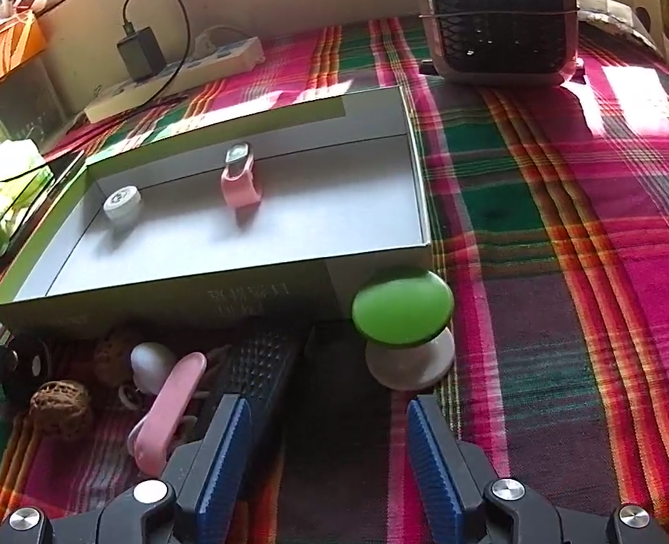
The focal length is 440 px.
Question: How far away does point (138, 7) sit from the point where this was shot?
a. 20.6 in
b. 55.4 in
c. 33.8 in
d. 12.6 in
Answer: a

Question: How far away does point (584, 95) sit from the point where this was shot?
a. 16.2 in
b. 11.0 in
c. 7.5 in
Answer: b

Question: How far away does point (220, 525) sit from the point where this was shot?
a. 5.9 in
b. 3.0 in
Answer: b

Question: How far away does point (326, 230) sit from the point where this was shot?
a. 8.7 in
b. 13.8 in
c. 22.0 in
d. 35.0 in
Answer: a

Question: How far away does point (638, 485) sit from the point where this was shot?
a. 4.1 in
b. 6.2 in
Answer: a

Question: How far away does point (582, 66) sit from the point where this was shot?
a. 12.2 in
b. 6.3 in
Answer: a

